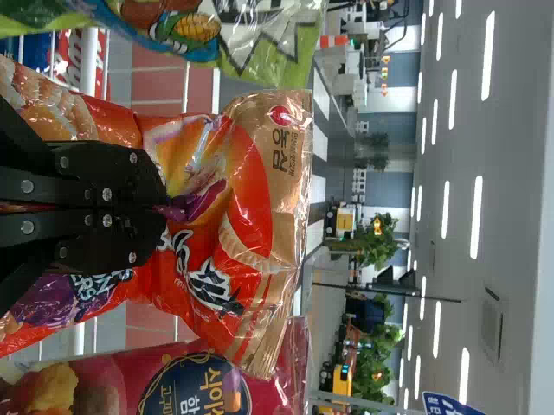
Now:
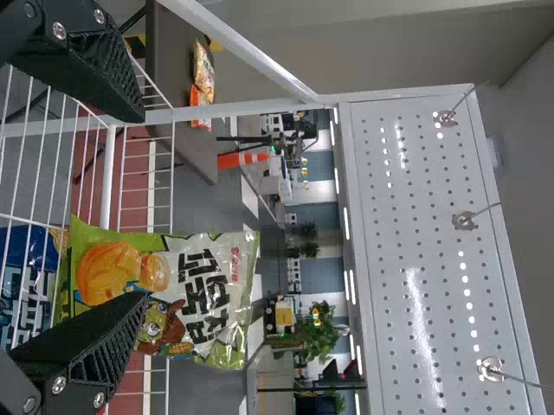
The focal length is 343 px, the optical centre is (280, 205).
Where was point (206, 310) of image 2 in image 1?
out of view
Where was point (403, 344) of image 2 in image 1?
out of view
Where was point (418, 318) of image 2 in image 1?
out of view
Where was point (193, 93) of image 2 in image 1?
out of view
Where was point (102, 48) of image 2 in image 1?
moved
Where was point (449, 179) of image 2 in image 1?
out of view
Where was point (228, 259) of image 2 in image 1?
out of view
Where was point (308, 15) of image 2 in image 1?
out of view
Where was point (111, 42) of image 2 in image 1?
out of view
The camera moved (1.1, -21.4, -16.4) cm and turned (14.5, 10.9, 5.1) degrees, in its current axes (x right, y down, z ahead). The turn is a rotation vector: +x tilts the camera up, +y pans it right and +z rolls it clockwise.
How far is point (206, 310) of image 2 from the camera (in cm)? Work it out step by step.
Same point in image 1: out of view, so can't triangulate
Depth ≈ 39.3 cm
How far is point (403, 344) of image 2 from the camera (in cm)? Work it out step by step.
Same point in image 1: out of view, so can't triangulate
Depth ≈ 40.1 cm
